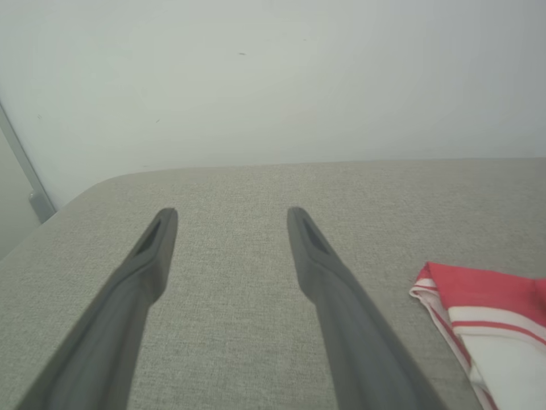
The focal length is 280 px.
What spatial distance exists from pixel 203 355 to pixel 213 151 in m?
0.508

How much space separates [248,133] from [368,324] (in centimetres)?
58.0

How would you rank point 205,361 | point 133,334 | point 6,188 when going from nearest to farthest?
point 133,334, point 205,361, point 6,188

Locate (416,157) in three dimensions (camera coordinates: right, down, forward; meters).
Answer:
(0.304, -0.102, 0.618)

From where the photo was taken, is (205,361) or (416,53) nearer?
(205,361)

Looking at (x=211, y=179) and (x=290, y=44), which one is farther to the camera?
(x=290, y=44)

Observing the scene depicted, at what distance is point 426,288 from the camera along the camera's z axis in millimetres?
225

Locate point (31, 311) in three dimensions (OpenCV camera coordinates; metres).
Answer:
(-0.223, 0.100, 0.232)

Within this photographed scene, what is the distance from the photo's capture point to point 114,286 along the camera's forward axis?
0.068 m

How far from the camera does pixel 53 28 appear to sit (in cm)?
49.6

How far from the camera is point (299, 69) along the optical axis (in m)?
0.532

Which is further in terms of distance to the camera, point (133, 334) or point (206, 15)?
point (206, 15)

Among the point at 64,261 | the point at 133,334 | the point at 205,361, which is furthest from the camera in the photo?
the point at 64,261

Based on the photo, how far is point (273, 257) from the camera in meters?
0.269

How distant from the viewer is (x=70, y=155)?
26.21 inches

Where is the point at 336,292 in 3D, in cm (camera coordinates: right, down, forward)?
(1.6, 2.2, 7.3)

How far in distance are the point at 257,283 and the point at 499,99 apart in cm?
59.8

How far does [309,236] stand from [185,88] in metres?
0.568

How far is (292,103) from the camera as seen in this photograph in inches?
22.40

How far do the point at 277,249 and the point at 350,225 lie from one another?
82mm

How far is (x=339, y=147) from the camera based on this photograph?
614 millimetres

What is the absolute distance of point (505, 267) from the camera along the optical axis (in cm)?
24.7

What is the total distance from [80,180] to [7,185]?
6.71 inches
